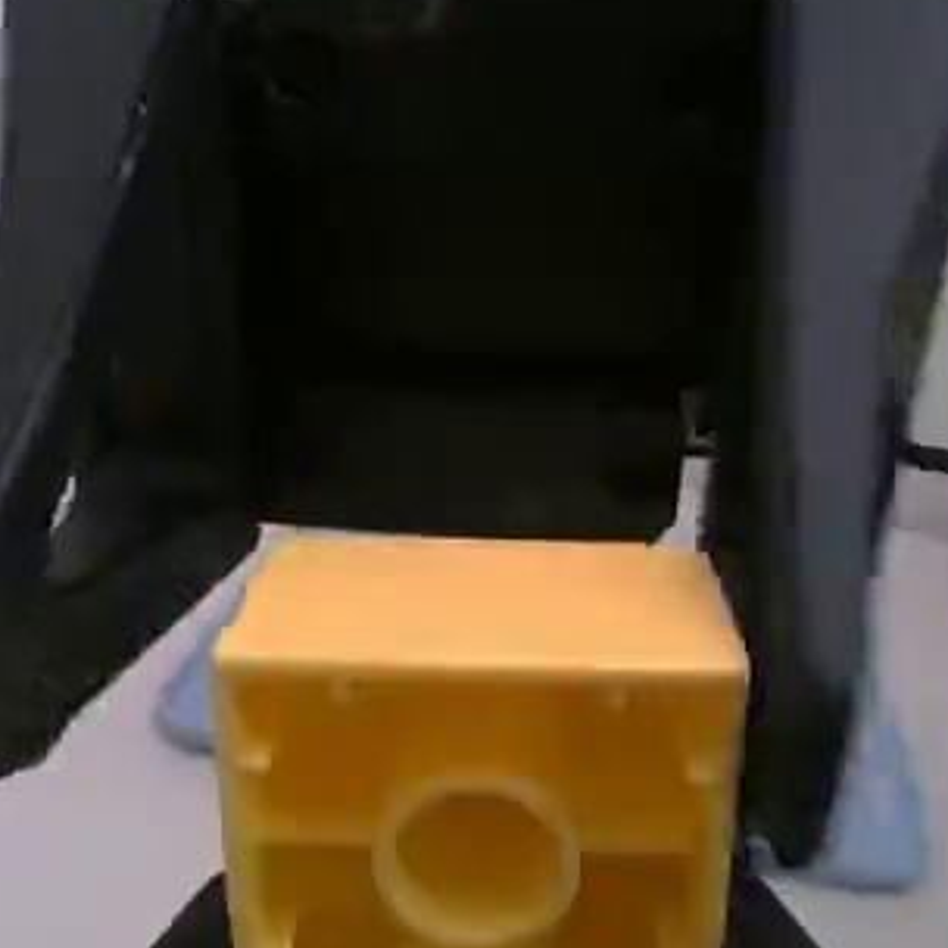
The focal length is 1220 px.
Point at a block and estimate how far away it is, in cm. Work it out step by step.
Pixel: (478, 756)
Endpoints: (229, 880), (725, 880)
Size in pixels = 725 − 229 = 496 px
Real size ≈ 3.0 cm
Distance from the camera = focal length × real size / size in pixels = 1220 × 3.0 / 496 = 7.4 cm
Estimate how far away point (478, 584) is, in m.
0.078
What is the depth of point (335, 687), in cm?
7.0
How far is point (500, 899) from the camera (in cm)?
7.5
